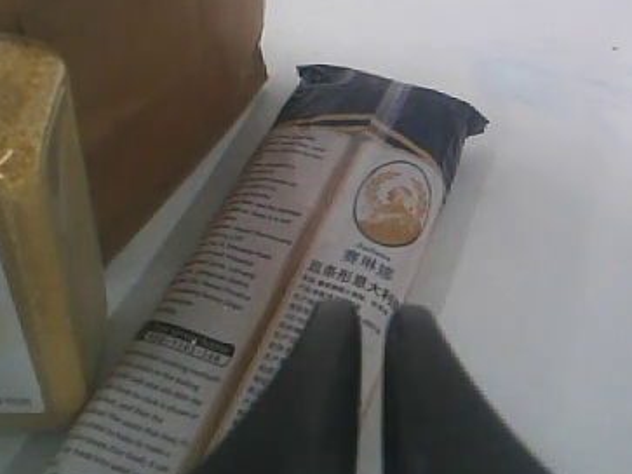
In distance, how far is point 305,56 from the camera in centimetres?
46.5

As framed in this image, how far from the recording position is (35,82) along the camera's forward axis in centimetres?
23.8

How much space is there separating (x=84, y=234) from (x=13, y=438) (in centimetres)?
7.9

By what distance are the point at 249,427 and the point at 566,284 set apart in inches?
12.05

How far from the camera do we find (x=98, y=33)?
0.291 metres

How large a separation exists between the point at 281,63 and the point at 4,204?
0.845 feet

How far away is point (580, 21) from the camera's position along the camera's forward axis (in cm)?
50.0

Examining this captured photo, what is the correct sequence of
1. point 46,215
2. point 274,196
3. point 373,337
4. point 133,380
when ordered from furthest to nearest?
1. point 274,196
2. point 133,380
3. point 46,215
4. point 373,337

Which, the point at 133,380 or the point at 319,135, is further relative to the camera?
the point at 319,135

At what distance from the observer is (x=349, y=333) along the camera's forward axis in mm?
109

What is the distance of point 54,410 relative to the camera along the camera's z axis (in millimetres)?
301

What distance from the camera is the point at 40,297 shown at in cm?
25.6

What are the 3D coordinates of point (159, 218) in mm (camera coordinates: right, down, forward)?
(-69, -8, 385)

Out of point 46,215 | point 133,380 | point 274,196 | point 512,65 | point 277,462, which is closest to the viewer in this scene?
point 277,462

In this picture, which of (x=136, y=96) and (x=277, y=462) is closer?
(x=277, y=462)

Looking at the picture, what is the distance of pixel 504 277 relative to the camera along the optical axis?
0.370 metres

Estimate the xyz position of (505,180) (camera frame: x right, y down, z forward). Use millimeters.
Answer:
(92, -27, 409)

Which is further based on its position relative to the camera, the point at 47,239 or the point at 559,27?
the point at 559,27

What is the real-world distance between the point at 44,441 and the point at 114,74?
0.422 feet

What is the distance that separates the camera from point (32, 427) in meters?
0.310

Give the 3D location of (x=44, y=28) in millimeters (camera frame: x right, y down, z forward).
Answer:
(-84, -65, 268)

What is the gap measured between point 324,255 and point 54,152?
0.123 m

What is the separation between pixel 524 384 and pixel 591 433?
29 mm
